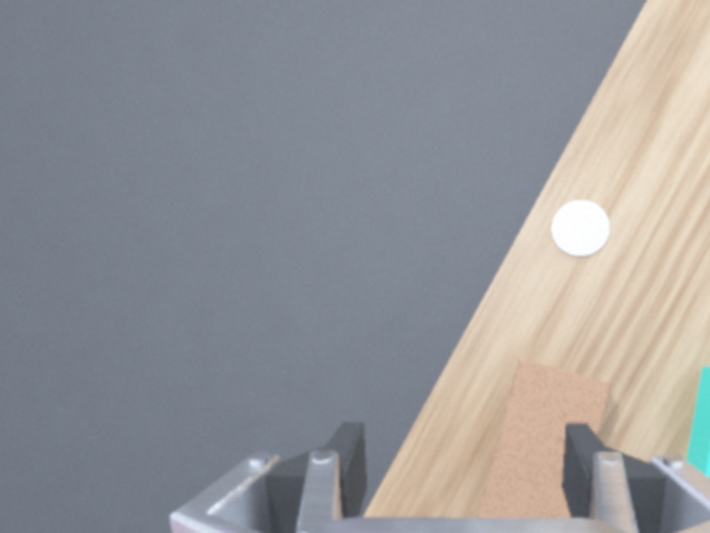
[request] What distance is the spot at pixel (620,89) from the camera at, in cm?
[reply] roughly 24.1cm
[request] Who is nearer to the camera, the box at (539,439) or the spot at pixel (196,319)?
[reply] the box at (539,439)
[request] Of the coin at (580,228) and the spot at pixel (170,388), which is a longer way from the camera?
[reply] the spot at pixel (170,388)
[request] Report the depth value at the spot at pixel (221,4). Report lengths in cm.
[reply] roughly 32.2cm
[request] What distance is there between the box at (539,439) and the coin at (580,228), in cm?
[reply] roughly 9.8cm
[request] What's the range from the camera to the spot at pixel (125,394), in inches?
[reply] roughly 11.7in
